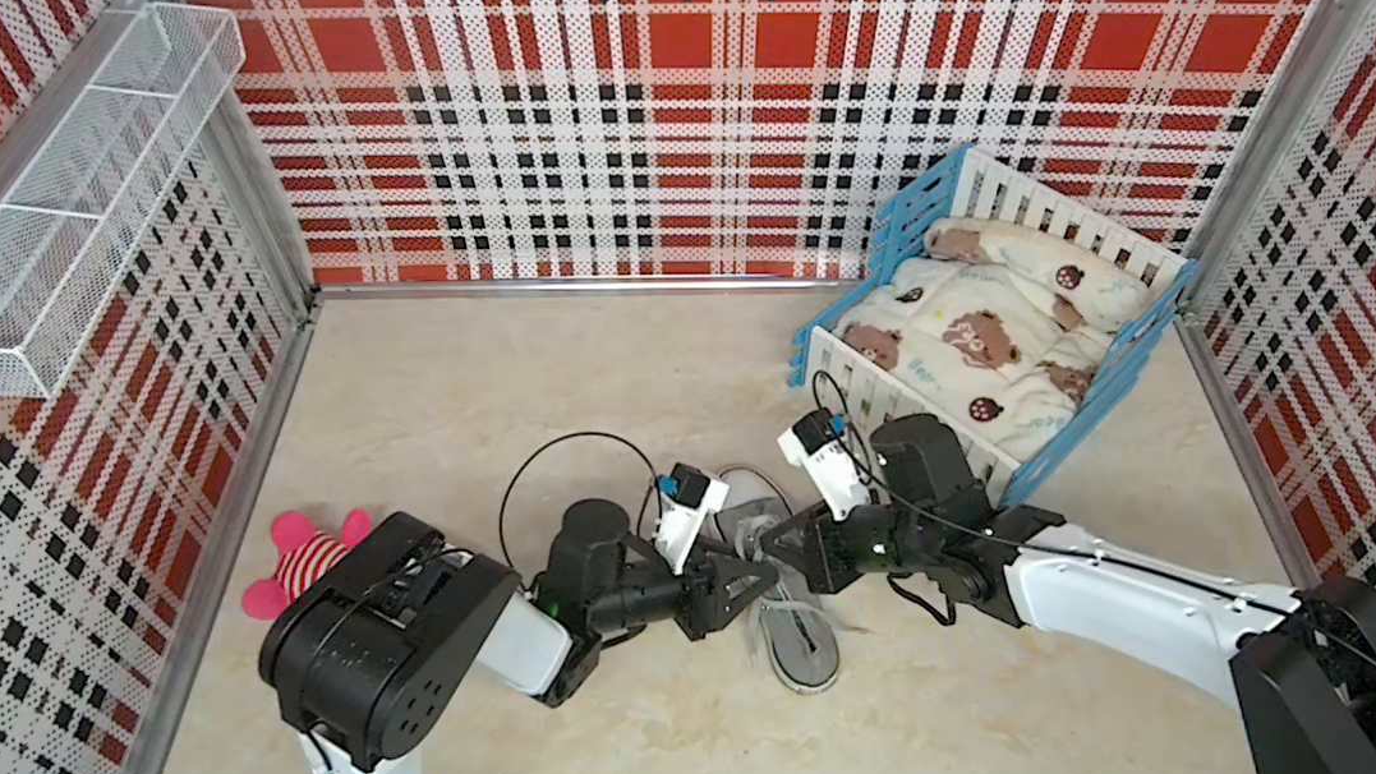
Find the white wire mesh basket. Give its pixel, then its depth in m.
(10, 322), 0.695 m
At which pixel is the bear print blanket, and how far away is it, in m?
(1008, 331), 1.041 m
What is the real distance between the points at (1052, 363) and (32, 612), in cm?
100.3
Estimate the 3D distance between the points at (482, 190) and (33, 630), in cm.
66.6
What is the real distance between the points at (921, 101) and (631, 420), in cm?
50.1
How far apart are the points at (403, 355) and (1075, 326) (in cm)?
80.2
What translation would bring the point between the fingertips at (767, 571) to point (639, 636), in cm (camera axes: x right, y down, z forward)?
-12.0, 5.1, -4.2
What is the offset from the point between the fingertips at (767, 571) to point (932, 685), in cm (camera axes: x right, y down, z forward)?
15.8, 10.9, 0.1
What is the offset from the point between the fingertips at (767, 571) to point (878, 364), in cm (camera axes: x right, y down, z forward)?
13.2, -20.1, 13.6
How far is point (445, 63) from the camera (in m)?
1.035
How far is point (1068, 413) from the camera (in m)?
0.985
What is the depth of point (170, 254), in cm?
99.7
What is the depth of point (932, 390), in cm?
101.2
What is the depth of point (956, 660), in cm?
91.7
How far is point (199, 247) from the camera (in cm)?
105.7
